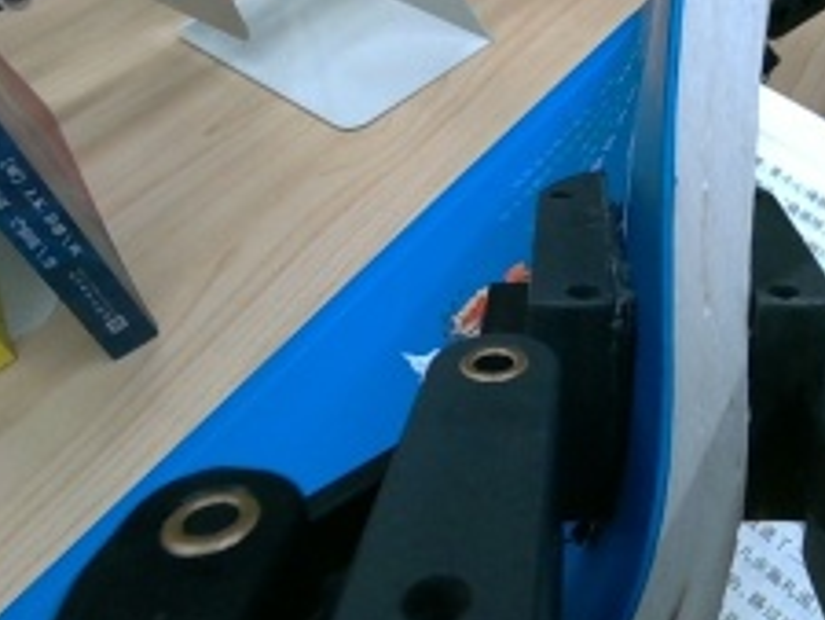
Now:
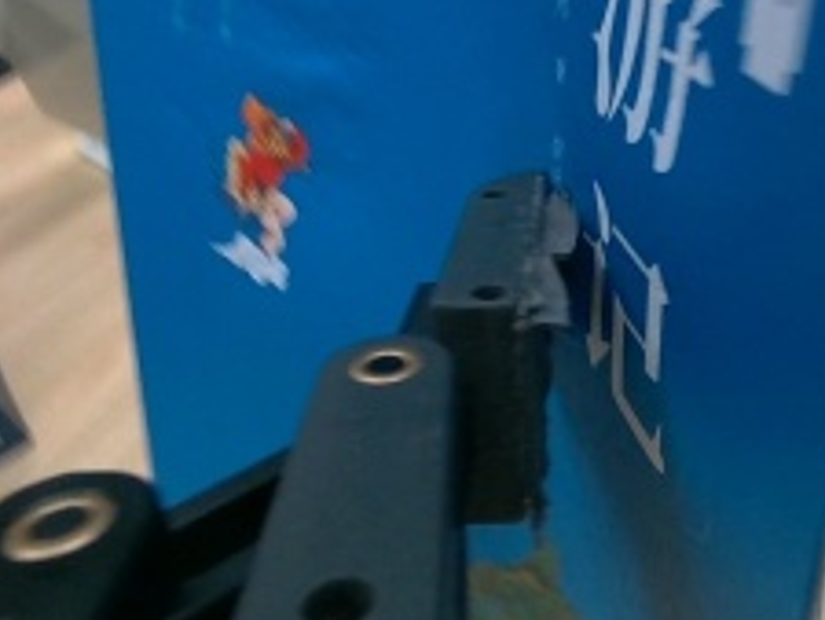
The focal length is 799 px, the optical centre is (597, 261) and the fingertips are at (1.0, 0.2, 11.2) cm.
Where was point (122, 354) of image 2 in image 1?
[243, 247]
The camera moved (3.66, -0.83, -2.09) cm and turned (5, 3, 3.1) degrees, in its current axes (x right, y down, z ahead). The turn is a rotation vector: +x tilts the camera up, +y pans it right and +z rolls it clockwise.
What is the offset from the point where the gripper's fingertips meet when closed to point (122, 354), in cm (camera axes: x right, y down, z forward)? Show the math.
Match in image 1: (243, 247)
Lens distortion: small
Corrected for the turn = (243, 247) rotated by (-5, -3, -3.1) degrees = (192, 338)
Disparity in x = 192 - 122 = 70 px
Pixels from centre = 192 - 597 = -405 px
Depth = (focal length × move right - pixels from centre × move ahead) / disparity = (799 × 3.66 - (-405) × (-2.09)) / 70 = (2924.34 - 846.45) / 70 = 2077.89 / 70 = 29.7 cm
Right of the camera ≈ -17.9 cm
Down from the camera ≈ 3.5 cm
Offset = (right, down, depth) - fingertips = (-17.9, 3.5, 29.7) - (1.0, 0.2, 11.2) = (-18.9, 3.3, 18.5) cm
Would the fingertips close on that exact spot? no
